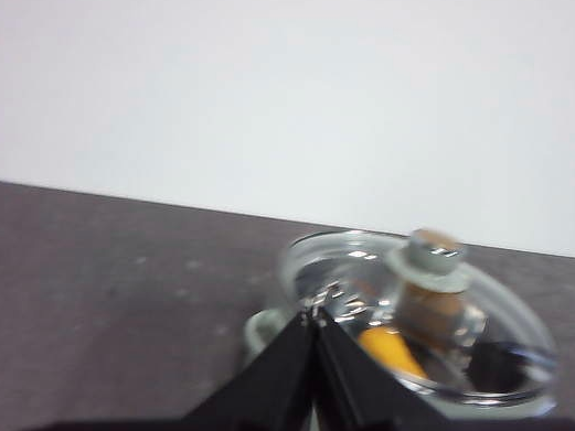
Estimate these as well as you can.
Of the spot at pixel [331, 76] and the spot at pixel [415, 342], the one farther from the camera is the spot at pixel [331, 76].
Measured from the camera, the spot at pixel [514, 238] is 104.6 cm away.
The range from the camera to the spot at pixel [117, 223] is 72.4 cm.
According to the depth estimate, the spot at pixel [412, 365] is 42.7 cm from the camera.
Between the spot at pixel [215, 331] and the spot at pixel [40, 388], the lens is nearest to the spot at pixel [40, 388].
